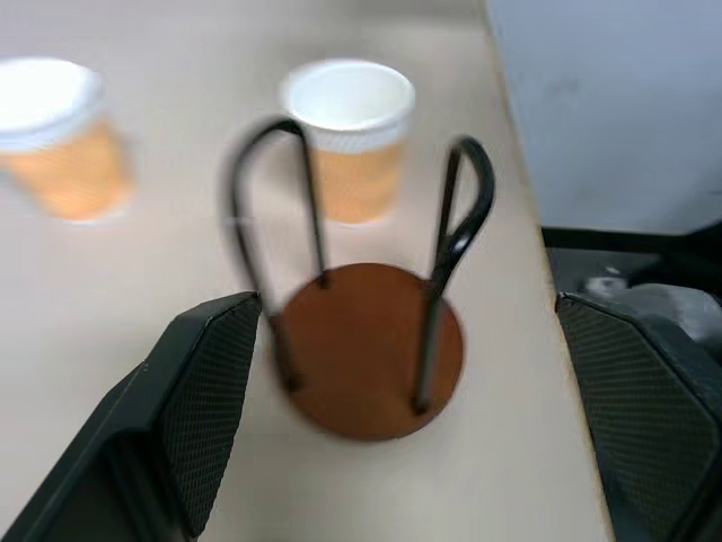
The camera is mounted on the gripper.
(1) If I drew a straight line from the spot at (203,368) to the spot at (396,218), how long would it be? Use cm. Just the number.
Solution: 25
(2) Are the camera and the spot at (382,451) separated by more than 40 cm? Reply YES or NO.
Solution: NO.
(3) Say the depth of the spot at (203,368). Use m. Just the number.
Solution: 0.07
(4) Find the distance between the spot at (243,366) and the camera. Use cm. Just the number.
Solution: 9
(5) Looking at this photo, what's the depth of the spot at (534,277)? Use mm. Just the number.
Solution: 277
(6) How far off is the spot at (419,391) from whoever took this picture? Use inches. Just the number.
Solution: 8
